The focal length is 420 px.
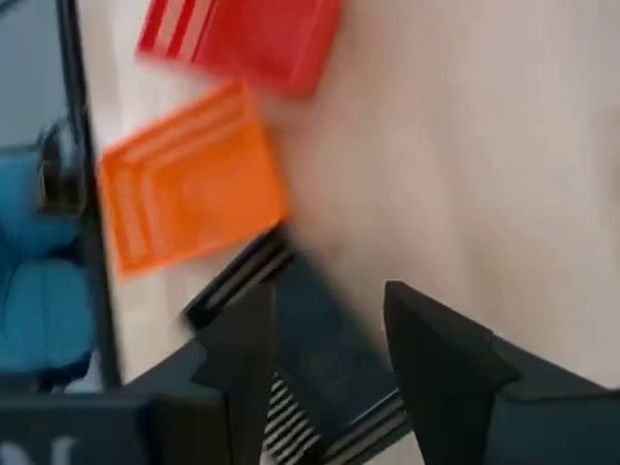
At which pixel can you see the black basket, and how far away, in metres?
[324,355], 0.327 metres

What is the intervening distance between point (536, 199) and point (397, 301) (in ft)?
0.742

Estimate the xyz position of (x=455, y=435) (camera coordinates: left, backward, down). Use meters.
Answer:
(-0.025, -0.071, 0.035)

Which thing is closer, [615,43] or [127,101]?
[615,43]

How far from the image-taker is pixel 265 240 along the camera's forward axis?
0.352 m

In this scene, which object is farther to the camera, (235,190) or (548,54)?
(235,190)

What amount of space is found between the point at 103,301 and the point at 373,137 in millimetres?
318

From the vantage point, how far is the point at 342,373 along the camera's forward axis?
1.051ft

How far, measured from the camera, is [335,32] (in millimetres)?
344

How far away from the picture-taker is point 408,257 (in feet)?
1.010

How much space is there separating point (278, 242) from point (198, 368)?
289 millimetres

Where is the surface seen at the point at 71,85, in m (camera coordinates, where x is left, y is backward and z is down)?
(0.270, -0.463, -0.166)

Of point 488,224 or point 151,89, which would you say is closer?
point 488,224

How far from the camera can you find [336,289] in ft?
1.075

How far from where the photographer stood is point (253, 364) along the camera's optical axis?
6.8cm

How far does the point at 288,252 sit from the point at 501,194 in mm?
165

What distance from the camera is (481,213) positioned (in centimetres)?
29.1

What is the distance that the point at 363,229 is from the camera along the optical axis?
12.70 inches
